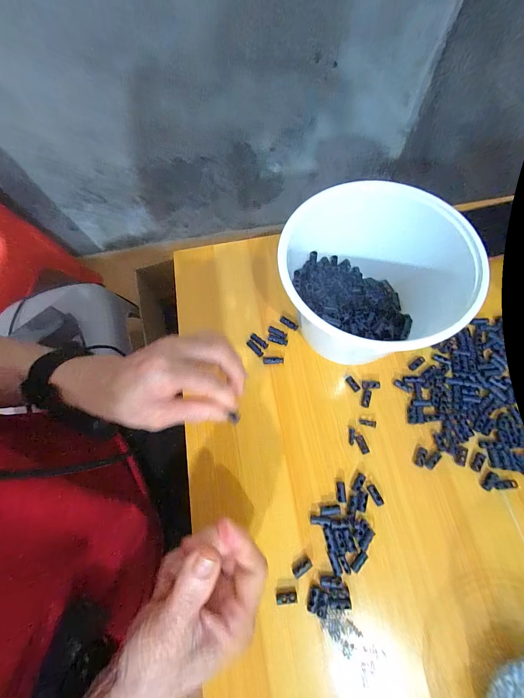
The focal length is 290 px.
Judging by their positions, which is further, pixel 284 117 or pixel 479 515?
pixel 284 117

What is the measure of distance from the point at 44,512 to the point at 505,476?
445 millimetres

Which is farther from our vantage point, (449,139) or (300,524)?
(449,139)

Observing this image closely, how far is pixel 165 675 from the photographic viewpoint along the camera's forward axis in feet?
0.561

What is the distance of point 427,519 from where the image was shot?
26.6 cm

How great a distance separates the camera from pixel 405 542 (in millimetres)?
262

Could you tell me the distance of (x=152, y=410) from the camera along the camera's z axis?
22.1 cm

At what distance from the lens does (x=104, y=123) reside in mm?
691

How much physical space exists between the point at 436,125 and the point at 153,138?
0.746 metres

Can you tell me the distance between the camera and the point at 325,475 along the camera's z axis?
28.5cm

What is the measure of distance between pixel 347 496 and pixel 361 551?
4.4 centimetres

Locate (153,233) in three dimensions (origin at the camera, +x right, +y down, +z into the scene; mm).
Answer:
(-374, -398, 989)

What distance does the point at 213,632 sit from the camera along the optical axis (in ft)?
0.616

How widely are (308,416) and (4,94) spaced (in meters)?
0.924

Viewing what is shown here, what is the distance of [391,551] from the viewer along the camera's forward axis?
260mm

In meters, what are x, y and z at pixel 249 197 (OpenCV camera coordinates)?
(-0.040, -0.491, 0.930)

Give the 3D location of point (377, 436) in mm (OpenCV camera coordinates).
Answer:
(119, 90, 296)

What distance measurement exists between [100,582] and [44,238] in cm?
83.6

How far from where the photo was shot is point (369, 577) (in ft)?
0.831

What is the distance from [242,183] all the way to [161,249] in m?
0.367

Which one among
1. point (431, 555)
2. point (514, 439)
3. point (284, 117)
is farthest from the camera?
point (284, 117)

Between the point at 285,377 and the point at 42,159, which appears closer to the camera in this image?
the point at 285,377

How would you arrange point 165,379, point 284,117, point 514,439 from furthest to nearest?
1. point 284,117
2. point 514,439
3. point 165,379
